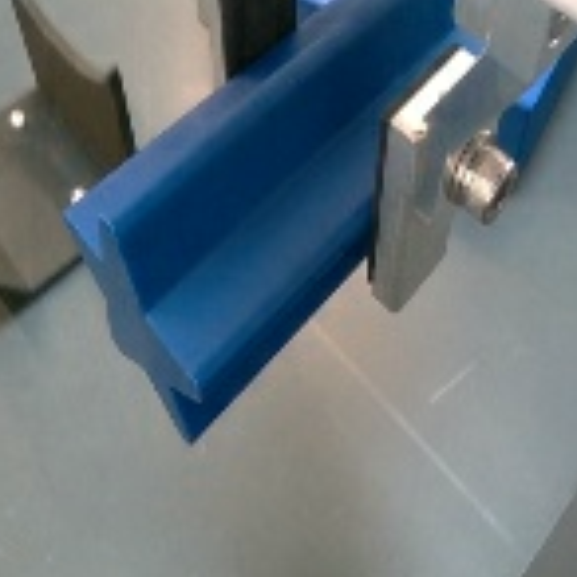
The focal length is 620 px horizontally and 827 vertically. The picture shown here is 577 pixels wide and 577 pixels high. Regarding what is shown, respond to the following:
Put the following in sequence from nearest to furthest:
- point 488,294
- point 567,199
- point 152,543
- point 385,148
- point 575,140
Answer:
1. point 385,148
2. point 152,543
3. point 488,294
4. point 567,199
5. point 575,140

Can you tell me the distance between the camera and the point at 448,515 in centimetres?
27.2

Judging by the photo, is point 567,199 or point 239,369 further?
point 567,199

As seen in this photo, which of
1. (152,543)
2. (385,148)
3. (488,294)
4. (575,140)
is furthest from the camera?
(575,140)

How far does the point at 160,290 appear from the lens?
0.115 metres

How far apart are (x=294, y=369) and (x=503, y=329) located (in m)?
0.110

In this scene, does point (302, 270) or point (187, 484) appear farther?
point (187, 484)

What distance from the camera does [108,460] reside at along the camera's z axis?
0.291m

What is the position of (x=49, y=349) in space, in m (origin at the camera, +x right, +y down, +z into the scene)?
(-0.125, 0.024, 0.323)

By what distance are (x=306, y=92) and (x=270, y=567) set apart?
7.16 inches

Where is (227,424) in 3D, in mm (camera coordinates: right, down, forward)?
(-29, 50, 298)

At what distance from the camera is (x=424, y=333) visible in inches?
12.60

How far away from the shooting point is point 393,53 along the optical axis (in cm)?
14.4

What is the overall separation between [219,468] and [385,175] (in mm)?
199

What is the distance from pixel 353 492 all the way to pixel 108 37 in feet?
1.037

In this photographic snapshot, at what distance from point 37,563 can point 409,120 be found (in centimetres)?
23.7

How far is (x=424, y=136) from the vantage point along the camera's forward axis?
0.341ft

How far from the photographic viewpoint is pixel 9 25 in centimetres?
46.6

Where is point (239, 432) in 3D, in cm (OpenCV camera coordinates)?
(-2.4, 5.2, 29.6)

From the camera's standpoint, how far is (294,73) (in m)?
0.127

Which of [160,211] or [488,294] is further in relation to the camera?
[488,294]

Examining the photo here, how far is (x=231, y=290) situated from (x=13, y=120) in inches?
13.21

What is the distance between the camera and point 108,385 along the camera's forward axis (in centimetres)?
31.1
